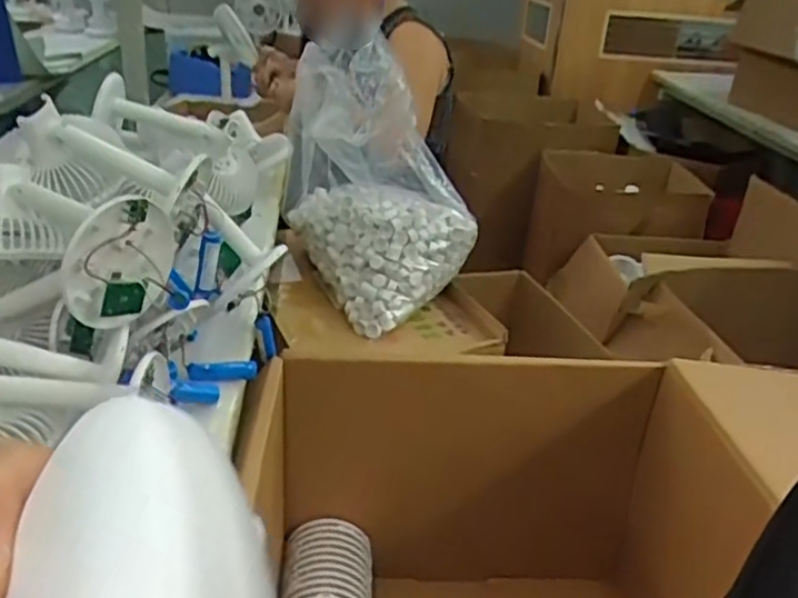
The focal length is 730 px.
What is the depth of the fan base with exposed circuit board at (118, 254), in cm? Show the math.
Edges: (118, 196), (118, 327)
True size ~ 10.6 cm
Size in the image = 327 - 196 = 131 px
Depth = focal length * true size / size in the image = 730 * 10.6 / 131 = 59.1 cm
